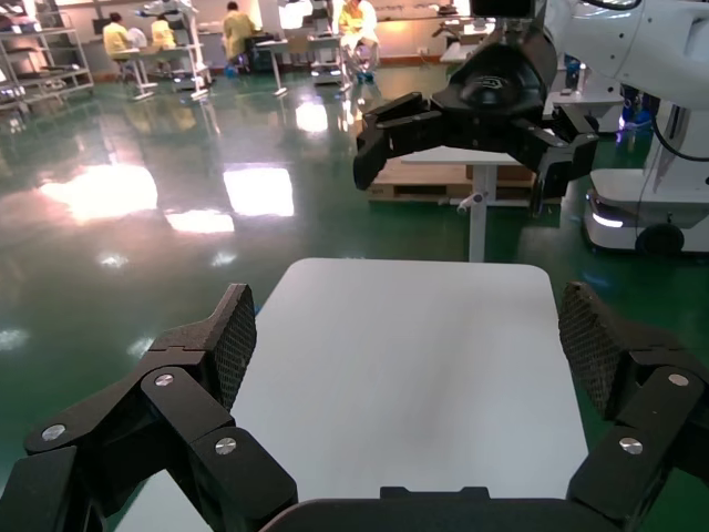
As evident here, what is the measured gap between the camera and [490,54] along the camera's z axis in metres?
0.319

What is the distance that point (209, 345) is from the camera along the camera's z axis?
0.123 metres

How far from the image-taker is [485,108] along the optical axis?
0.328 metres

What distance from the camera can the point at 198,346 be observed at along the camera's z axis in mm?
122

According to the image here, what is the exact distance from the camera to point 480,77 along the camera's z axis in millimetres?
325
